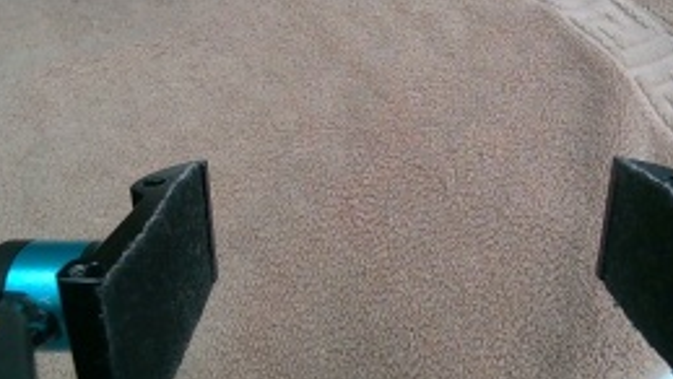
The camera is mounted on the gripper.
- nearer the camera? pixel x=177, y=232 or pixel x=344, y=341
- Pixel x=177, y=232
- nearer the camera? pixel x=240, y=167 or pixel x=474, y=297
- Pixel x=474, y=297
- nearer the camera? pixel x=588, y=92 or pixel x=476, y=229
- Pixel x=476, y=229
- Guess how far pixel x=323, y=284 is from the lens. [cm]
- 20.1 cm
